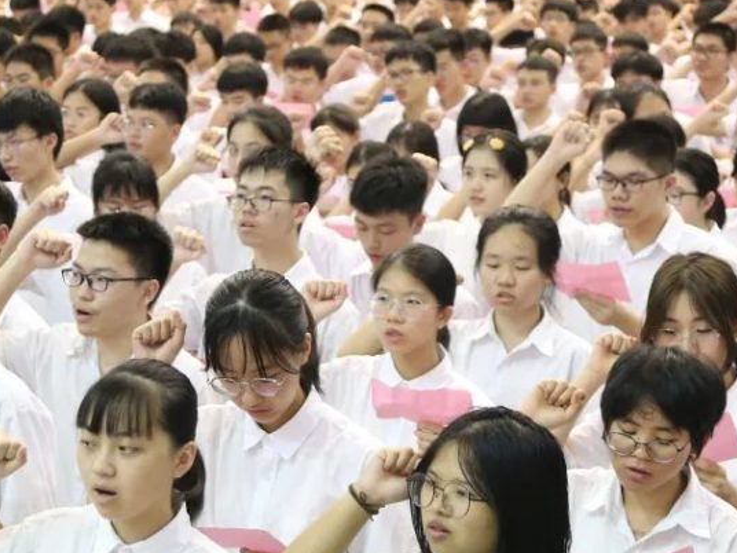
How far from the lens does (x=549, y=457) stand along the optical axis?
91.8 inches

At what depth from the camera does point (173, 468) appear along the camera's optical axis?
2681mm

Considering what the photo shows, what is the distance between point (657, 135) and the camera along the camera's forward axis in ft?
15.6

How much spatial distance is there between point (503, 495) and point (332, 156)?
12.4ft

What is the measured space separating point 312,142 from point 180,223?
77 cm

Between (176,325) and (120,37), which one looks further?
(120,37)

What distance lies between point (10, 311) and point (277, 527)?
1.22m

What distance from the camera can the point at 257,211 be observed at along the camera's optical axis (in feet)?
14.9

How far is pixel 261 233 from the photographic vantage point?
4.57 meters

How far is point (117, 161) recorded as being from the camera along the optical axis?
16.2 ft

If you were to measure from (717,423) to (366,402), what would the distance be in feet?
3.36

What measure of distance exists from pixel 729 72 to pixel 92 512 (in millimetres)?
6670

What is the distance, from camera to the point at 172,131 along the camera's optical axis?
6194 millimetres

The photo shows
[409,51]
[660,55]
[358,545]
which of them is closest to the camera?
[358,545]

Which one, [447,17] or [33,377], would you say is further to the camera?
[447,17]

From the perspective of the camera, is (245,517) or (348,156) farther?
(348,156)

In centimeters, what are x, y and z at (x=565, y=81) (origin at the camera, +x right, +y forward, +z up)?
(107, 924, 106)

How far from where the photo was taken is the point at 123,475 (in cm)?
259

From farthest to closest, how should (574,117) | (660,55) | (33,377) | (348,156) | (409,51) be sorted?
1. (660,55)
2. (409,51)
3. (348,156)
4. (574,117)
5. (33,377)

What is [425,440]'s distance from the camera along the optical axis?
9.61ft

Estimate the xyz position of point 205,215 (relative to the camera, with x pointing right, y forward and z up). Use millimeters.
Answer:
(-538, 5615, 202)

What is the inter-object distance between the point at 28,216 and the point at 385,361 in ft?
4.03

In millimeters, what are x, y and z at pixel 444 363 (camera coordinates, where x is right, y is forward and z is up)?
(165, 3659, -188)
